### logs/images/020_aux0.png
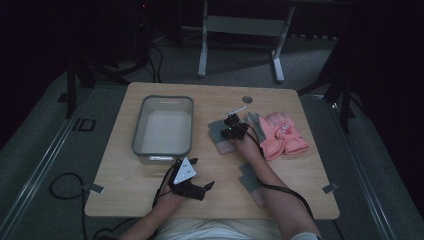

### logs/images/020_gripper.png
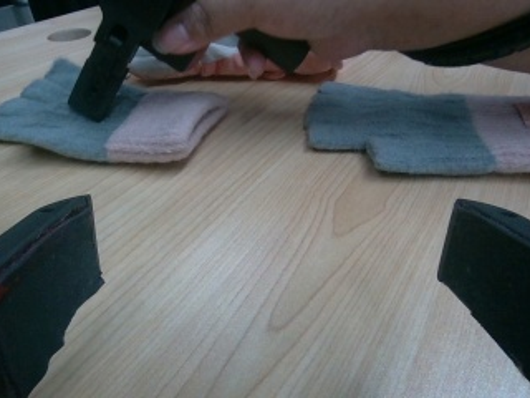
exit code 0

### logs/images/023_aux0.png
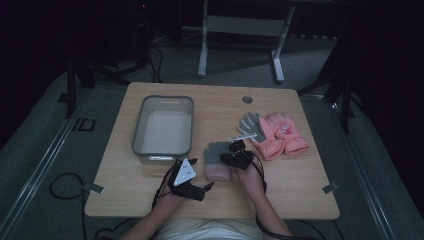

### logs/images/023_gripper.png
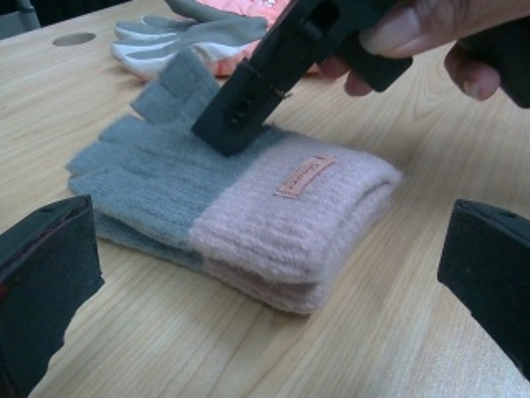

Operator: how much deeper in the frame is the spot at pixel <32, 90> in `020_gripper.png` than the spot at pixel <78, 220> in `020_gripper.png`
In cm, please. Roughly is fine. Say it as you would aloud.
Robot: Sixteen centimetres
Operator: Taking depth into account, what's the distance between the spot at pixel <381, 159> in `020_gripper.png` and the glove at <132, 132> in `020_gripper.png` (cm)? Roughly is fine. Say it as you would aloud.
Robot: Fifteen centimetres
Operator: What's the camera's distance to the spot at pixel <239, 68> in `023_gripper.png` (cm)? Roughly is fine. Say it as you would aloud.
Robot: Fourteen centimetres
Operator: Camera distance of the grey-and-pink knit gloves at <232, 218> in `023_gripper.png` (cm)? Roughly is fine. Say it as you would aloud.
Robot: Thirteen centimetres
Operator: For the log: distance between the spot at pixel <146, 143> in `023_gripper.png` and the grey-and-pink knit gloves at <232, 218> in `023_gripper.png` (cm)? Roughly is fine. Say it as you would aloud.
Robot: Seven centimetres
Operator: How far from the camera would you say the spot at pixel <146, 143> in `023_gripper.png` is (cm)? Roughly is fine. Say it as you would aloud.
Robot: Eighteen centimetres
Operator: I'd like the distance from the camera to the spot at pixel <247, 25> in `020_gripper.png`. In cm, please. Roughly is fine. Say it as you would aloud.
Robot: Twenty centimetres
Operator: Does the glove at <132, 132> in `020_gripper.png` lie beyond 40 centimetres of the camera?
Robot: Nope
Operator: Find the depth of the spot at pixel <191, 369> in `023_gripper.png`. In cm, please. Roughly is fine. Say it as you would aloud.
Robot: Twelve centimetres
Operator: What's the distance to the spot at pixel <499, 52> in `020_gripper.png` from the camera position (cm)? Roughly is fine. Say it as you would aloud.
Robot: Twenty centimetres
